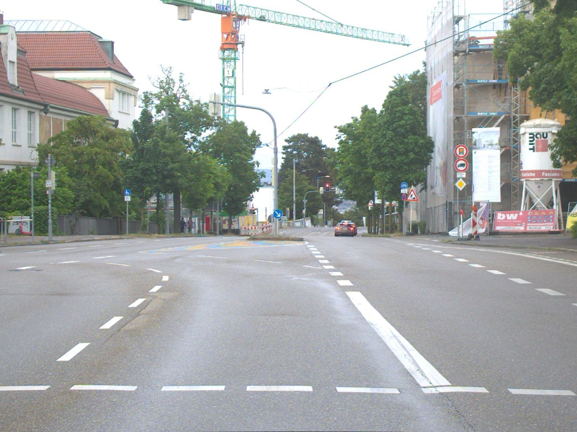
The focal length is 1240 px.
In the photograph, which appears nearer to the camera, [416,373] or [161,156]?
[416,373]

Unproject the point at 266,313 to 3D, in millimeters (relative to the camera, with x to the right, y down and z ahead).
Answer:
(-292, 1304, 16610)

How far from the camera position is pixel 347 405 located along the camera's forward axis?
922cm

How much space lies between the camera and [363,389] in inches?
396

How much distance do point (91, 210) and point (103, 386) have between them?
212 ft

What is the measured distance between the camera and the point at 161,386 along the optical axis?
1001cm

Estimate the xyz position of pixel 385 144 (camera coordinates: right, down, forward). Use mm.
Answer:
(6091, -4464, 77382)

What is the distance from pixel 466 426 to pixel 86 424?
2.58 metres

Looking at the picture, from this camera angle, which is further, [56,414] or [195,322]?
[195,322]

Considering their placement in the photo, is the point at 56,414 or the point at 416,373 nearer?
the point at 56,414

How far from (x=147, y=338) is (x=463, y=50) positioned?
6415 centimetres

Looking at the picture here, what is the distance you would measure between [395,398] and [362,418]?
89 centimetres

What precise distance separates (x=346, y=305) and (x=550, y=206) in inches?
2180

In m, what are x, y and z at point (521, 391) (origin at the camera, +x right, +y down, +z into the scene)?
(1.90, 1.43, 10.09)

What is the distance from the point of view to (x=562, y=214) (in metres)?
70.0

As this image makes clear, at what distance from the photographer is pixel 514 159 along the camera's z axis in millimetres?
76306

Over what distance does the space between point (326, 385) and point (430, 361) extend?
1814 mm

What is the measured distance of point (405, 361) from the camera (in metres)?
11.9

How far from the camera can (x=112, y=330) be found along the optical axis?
14.6 metres

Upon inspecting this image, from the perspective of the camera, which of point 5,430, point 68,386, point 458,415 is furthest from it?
point 68,386

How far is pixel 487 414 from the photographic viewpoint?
352 inches

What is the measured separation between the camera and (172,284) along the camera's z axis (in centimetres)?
2243

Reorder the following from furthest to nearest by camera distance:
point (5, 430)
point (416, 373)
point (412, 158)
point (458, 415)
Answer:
point (412, 158) → point (416, 373) → point (458, 415) → point (5, 430)
